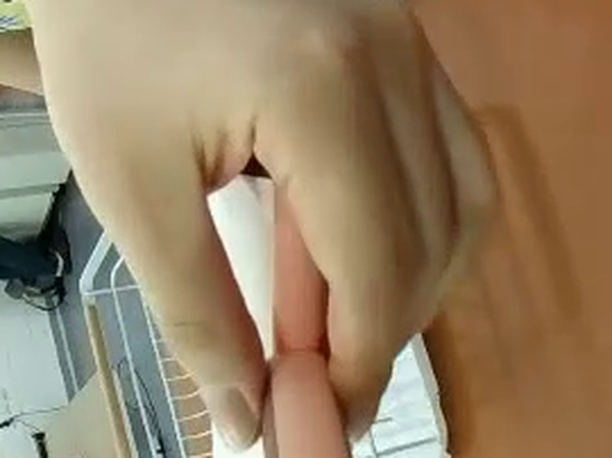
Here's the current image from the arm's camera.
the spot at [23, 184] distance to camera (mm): 4910
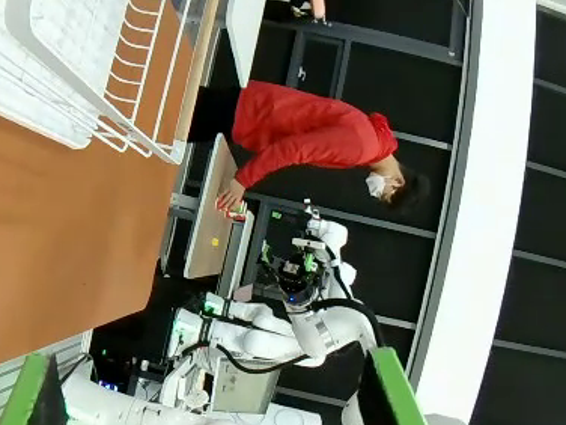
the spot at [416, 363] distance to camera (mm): 3616
